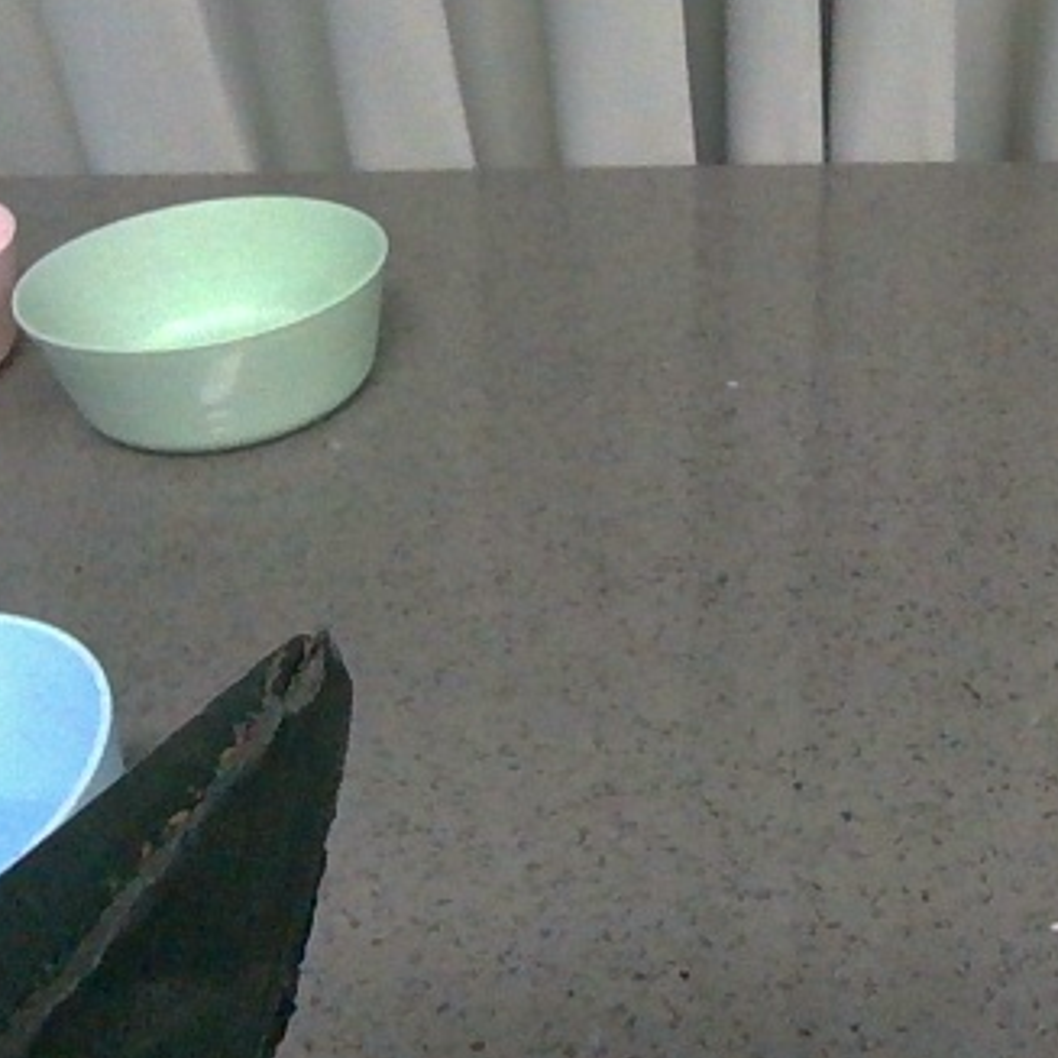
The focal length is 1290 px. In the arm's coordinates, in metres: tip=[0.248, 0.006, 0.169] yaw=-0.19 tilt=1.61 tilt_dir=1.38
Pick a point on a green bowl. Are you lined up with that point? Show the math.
Green bowl: pixel (182, 321)
Where the gripper would land if lowered straight down: below the picture
Error right in the picture ≈ -0.215 m
Error up in the picture ≈ 0.349 m
Picture right, in the arm's axes = (cos(yaw), sin(yaw)) = (cos(-0.19), sin(-0.19)) = (0.982, -0.189)
Picture up, in the arm's axes = (-sin(yaw), cos(yaw)) = (0.189, 0.982)
Move = error right · picture right + error up · picture up = -0.215 · (0.982, -0.189) + 0.349 · (0.189, 0.982) = (-0.145, 0.383) m
New position = tip + move = (0.248, 0.006) + (-0.145, 0.383) = (0.103, 0.389) m
Distance to move = √((-0.145)² + 0.383²) = 0.410 m
Lined up (within 0.02 m)? 0.410 ≥ 0.02, so no
